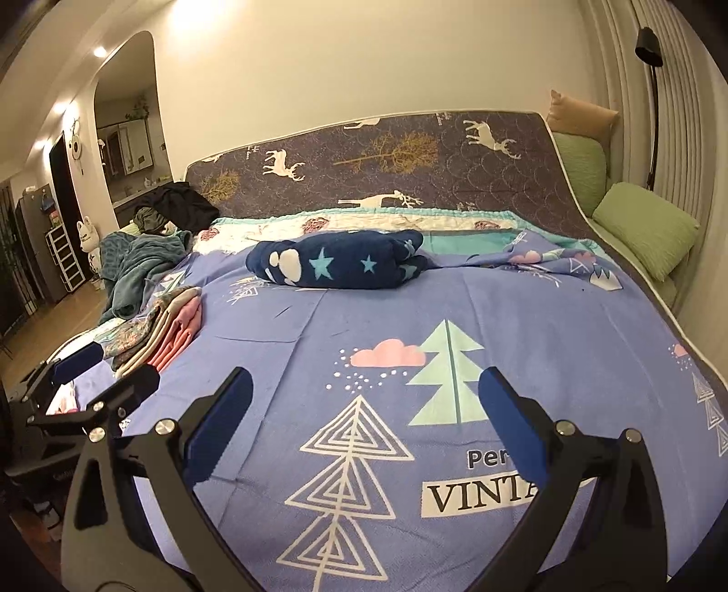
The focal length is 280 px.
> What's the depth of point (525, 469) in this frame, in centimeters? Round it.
The camera is separated from point (525, 469) by 6 cm.
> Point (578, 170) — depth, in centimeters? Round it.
Point (578, 170) appears at a camera distance of 92 cm.
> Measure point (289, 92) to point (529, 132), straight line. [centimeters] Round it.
The direct distance between point (289, 92) and point (529, 132) works out to 122 cm.
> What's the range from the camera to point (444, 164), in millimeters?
The distance from the camera to point (444, 164) is 1038 mm.
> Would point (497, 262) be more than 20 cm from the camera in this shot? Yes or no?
yes
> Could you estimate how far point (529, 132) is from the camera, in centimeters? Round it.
Looking through the camera, point (529, 132) is about 96 cm away.
